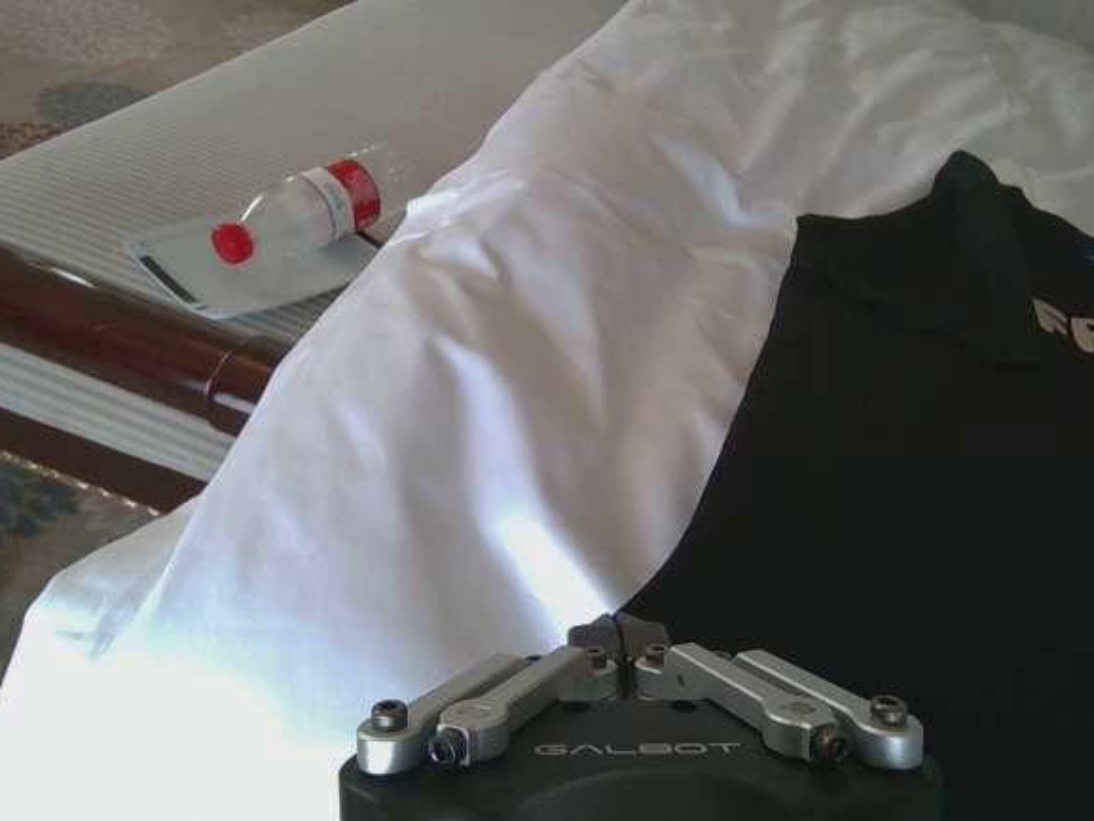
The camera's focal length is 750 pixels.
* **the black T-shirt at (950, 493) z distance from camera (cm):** 39.4
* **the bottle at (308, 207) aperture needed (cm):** 6.2
